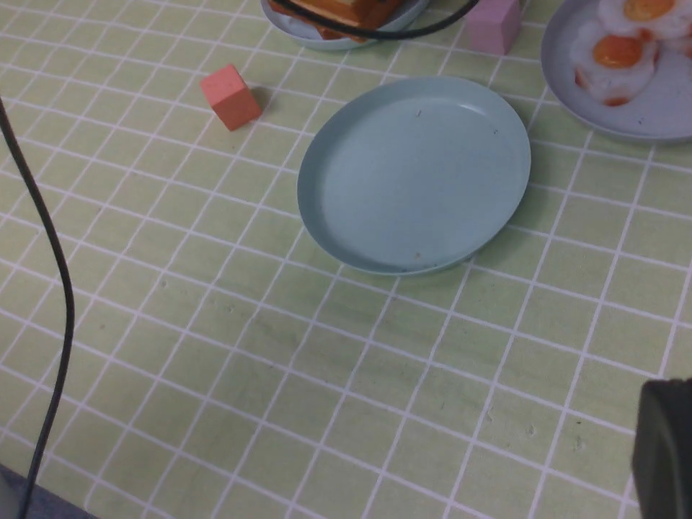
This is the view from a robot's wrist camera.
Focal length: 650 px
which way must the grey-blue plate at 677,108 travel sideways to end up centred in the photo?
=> Left.
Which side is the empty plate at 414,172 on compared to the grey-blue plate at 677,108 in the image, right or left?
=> Left.
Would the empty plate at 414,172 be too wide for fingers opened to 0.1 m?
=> Yes.
